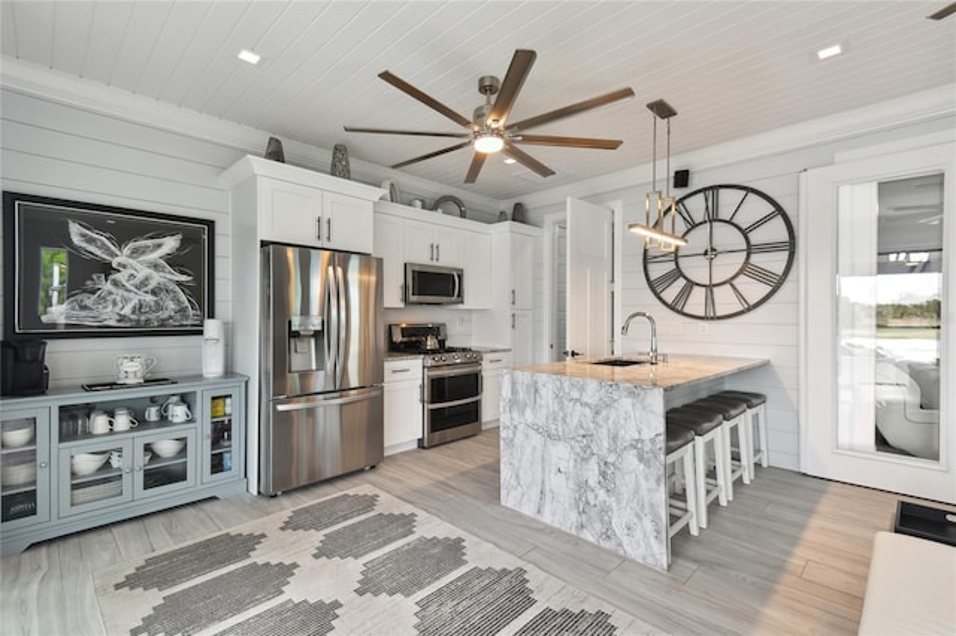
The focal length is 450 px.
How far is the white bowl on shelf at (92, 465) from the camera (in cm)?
266.0
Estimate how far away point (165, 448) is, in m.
2.945
